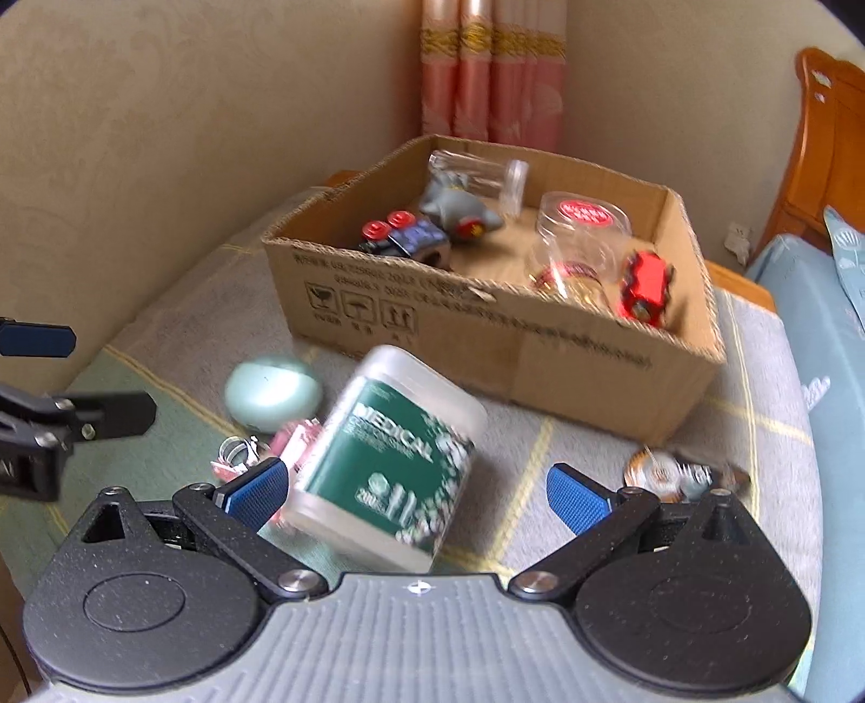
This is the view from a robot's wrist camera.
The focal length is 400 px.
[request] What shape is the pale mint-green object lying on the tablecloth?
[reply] rounded, like an oval
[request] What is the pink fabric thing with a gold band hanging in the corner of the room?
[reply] a curtain
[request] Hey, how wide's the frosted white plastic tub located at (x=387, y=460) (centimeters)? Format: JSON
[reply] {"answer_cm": 6.3}
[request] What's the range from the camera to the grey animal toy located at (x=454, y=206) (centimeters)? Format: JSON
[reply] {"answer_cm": 27.8}
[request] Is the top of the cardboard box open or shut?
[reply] open
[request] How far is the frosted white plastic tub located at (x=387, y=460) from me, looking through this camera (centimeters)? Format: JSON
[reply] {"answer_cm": 15.1}
